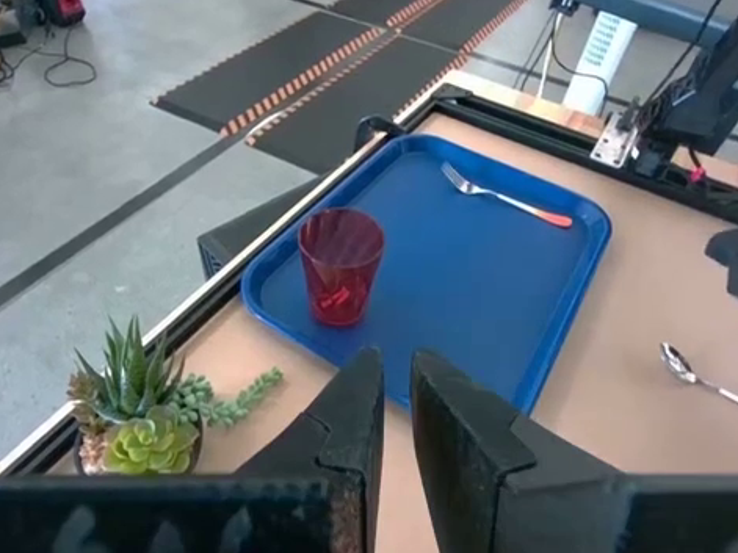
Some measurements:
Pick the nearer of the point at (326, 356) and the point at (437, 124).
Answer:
the point at (326, 356)
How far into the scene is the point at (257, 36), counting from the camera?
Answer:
about 3370 mm
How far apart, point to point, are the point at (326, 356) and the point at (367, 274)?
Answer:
about 101 mm
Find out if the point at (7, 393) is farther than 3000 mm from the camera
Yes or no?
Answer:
no
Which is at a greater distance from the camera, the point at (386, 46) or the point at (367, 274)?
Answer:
the point at (386, 46)
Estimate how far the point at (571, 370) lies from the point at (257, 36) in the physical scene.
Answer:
about 3409 mm
